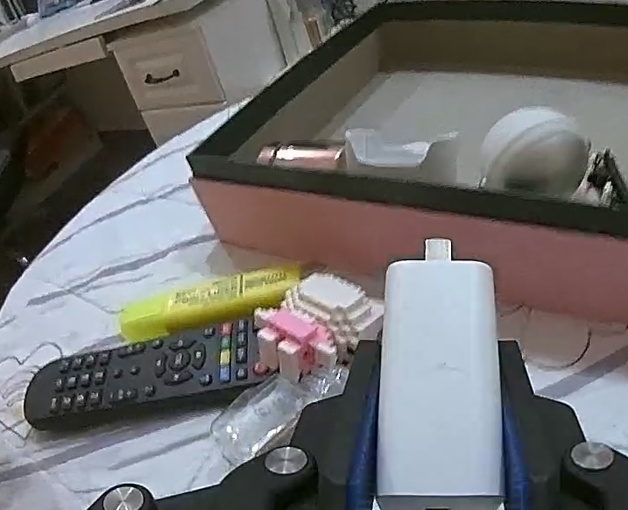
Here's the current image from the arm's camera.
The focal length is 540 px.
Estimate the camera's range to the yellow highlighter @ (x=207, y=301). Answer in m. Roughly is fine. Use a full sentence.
Relative to the camera, the yellow highlighter @ (x=207, y=301) sits at a depth of 0.27 m.

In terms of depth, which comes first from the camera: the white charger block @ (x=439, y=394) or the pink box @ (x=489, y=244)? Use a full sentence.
Of the pink box @ (x=489, y=244) and the white charger block @ (x=439, y=394), the one nearer the lens is the white charger block.

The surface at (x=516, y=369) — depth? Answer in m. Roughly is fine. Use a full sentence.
From the lens, the surface at (x=516, y=369) is about 0.09 m away.

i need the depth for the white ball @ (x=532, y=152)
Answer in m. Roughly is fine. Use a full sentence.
The z-distance from the camera to the white ball @ (x=532, y=152) is 0.19 m.

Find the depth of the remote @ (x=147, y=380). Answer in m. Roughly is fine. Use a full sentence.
Looking through the camera, the remote @ (x=147, y=380) is about 0.24 m away.

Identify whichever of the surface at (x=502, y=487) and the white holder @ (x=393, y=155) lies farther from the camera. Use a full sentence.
Of the surface at (x=502, y=487) and the white holder @ (x=393, y=155), the camera is farther from the white holder @ (x=393, y=155).

